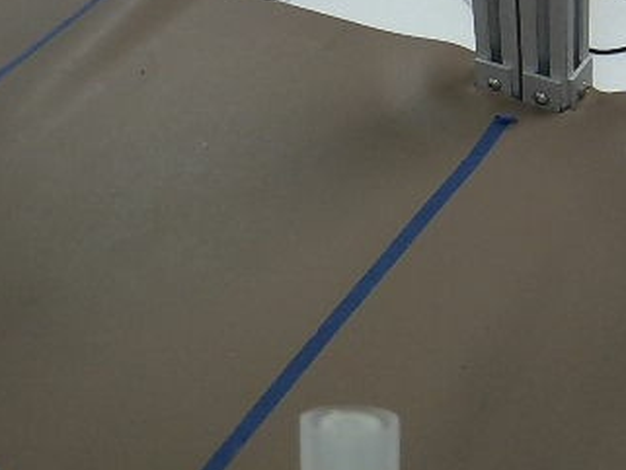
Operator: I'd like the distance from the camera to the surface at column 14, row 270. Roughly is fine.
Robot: approximately 572 mm
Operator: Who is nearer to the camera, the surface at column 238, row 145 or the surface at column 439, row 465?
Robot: the surface at column 439, row 465
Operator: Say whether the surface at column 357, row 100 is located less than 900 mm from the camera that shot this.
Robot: yes
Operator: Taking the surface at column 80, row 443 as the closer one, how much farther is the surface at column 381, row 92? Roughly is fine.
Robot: approximately 137 mm
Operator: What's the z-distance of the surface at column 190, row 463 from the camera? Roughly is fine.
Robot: approximately 454 mm
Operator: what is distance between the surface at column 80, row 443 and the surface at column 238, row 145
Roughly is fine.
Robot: approximately 229 mm
